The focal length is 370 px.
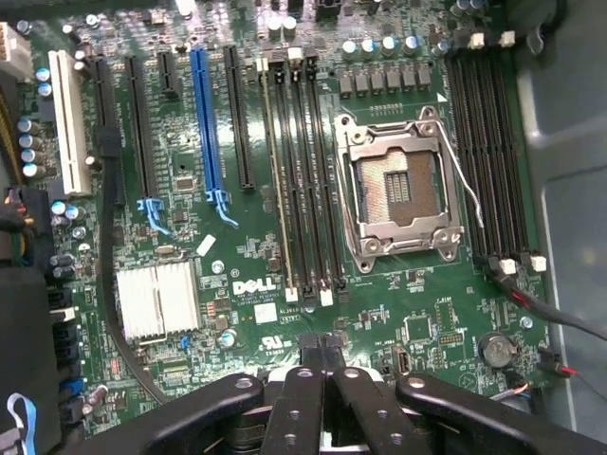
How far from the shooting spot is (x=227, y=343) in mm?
232

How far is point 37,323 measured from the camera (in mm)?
194

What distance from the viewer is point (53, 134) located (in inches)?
9.12

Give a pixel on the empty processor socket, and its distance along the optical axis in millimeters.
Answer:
(402, 190), 242 millimeters

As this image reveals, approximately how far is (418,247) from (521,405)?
0.14m

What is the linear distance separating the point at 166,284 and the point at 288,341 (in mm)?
84

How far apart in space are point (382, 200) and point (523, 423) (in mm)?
170

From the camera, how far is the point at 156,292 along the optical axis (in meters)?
0.23

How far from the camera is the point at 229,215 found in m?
0.24

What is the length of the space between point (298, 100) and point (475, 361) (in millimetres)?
206

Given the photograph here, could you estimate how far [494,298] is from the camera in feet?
0.81

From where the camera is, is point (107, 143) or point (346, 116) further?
point (346, 116)

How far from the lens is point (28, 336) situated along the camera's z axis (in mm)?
188

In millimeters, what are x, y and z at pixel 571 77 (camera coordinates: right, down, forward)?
(155, -89, 213)

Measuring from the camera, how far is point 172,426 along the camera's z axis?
8.1 centimetres

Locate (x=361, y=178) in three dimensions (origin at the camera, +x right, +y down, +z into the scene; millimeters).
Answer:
(38, -34, 240)

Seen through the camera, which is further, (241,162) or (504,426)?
(241,162)
